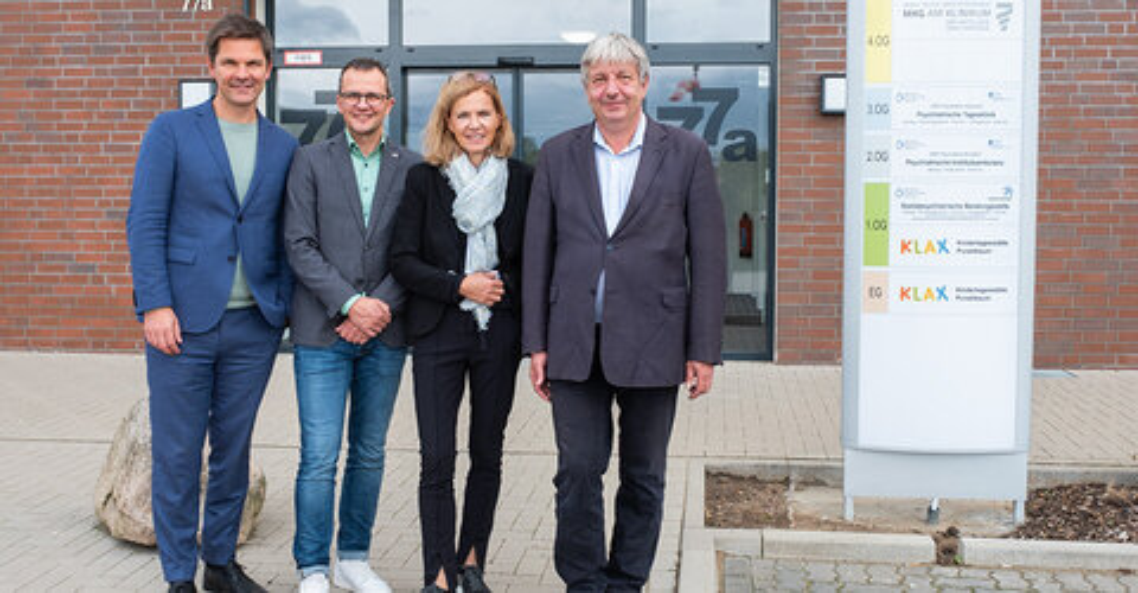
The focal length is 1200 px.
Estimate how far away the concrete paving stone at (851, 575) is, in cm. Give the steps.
Edge pixels: (839, 574), (869, 575)
Real span ≈ 11.8 cm
Span in the image = √((869 - 839)² + (575 - 574)²) = 30 px
Depth = focal length × real span / span in the image = 1200 × 11.8 / 30 = 472.0 cm
